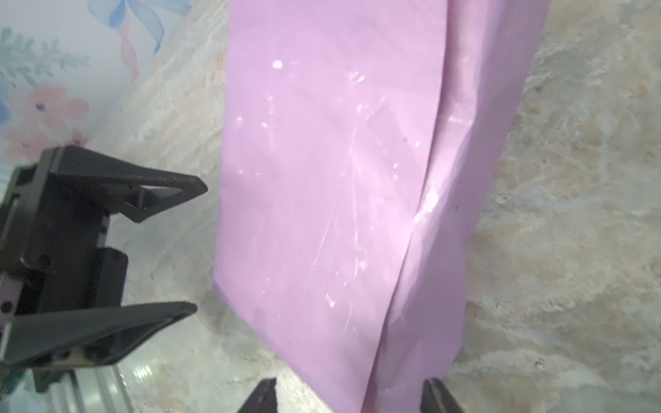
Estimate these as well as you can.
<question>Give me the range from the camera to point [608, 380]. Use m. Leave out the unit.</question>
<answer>0.141</answer>
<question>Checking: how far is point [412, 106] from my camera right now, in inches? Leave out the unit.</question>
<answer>4.1</answer>
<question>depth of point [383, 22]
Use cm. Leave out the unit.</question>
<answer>11.0</answer>
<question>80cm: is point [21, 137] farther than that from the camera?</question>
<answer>no</answer>
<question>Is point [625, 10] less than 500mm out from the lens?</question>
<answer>yes</answer>
